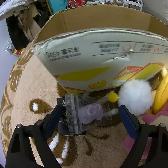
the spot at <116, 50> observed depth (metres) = 0.056
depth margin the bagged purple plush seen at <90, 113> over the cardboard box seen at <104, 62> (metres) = 0.038
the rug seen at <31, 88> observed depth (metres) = 0.171
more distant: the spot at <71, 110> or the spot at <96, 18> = spot at <96, 18>
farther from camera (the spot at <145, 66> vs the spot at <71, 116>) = spot at <71, 116>
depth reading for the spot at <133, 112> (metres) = 0.094
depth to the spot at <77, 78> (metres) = 0.092
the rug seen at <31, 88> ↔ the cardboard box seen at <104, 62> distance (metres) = 0.187
